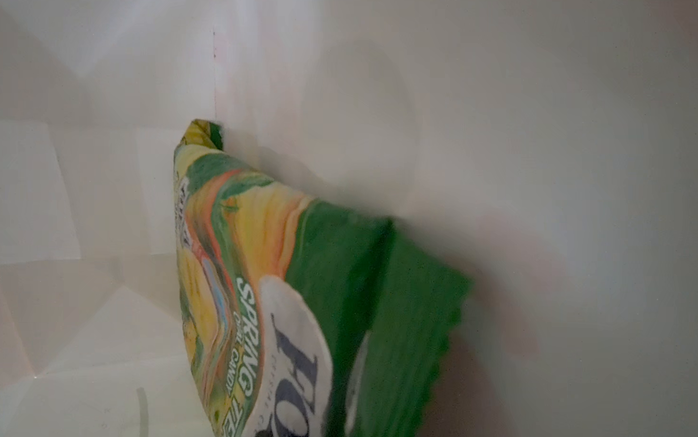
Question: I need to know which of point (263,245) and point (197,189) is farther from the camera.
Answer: Point (197,189)

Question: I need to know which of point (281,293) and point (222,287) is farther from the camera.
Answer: Point (222,287)

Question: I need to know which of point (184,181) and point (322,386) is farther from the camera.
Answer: Point (184,181)

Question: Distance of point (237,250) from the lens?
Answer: 3.8 inches

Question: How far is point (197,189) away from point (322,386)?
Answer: 3.2 inches

